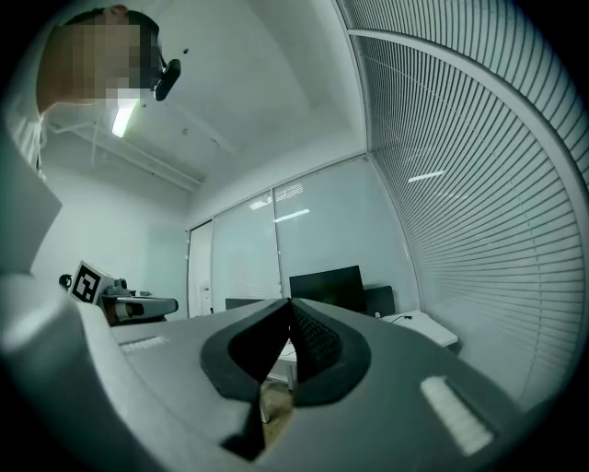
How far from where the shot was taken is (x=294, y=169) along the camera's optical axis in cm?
166.0

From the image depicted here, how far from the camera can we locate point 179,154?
6.605 feet

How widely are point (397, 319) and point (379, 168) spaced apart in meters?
1.321

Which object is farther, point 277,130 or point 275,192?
point 277,130

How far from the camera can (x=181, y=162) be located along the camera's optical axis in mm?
2204

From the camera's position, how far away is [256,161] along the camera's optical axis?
2045 mm

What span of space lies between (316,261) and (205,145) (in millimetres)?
2737

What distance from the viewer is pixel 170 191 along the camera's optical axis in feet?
8.105

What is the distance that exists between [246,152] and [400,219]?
101.73 inches

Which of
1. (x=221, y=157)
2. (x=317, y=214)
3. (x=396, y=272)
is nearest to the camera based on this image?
(x=396, y=272)

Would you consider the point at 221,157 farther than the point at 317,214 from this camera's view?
Yes

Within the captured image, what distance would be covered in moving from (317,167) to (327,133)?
23.10 inches

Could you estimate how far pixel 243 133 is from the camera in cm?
200.6

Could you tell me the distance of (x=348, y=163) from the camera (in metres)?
1.376

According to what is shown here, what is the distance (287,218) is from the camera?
154.5 centimetres

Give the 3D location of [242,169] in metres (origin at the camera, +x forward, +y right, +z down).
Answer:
(2.168, -0.890, -1.101)

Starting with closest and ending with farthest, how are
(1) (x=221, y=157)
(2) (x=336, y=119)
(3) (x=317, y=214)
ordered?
1. (3) (x=317, y=214)
2. (2) (x=336, y=119)
3. (1) (x=221, y=157)

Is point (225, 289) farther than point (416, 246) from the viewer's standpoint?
Yes

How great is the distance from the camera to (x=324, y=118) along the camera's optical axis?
5.460 ft

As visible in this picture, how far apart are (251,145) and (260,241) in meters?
1.871

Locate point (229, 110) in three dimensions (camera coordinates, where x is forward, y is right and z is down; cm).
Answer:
(156.6, -97.8, -185.7)

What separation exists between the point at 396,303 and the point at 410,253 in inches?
16.51

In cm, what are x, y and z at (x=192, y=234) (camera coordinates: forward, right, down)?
(253.9, -213.7, 2.0)
